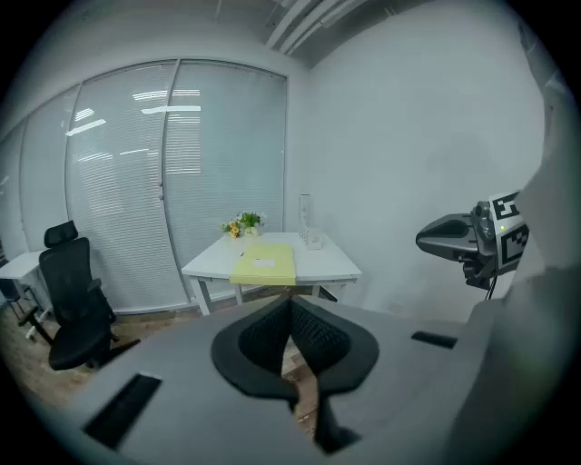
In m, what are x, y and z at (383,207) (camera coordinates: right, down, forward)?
(0.603, -0.154, 0.775)

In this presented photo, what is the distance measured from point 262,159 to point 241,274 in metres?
1.131

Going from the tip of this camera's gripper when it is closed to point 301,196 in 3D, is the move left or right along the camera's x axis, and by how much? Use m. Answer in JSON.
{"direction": "right", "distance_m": 0.074}

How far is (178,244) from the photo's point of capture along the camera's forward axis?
0.994 m

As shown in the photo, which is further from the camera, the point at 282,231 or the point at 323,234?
the point at 282,231

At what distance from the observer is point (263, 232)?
1.067 meters

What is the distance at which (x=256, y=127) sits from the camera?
109.5 cm

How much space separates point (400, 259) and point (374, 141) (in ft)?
2.587

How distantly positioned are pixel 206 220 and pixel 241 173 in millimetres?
518

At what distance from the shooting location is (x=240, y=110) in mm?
977

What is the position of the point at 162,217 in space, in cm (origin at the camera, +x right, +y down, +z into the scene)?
(-102.7, -11.2, 86.6)

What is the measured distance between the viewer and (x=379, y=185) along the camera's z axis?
782 mm

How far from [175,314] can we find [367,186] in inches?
78.07

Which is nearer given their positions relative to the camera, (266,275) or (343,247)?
(266,275)

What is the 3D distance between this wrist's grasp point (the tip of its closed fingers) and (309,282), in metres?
0.496

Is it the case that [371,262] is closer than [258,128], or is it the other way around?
[371,262]

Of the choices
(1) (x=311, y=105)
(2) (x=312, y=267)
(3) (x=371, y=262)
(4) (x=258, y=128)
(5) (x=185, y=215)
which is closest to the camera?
(2) (x=312, y=267)

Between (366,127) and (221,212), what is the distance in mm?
1341

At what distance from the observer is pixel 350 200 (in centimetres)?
101.7

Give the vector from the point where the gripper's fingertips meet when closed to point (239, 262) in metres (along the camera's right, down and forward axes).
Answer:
(-0.216, 0.073, 0.428)

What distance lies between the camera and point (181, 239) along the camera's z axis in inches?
39.36

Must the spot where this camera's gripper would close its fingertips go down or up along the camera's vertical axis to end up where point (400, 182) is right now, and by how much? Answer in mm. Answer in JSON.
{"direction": "up", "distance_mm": 342}

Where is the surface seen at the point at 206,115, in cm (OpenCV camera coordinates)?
(-71.0, -99.0, 85.4)

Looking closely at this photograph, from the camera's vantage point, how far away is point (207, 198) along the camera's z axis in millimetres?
1050

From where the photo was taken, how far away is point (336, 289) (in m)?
1.284

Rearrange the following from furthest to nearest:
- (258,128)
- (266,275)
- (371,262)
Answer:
(258,128), (371,262), (266,275)

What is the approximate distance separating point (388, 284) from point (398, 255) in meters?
0.217
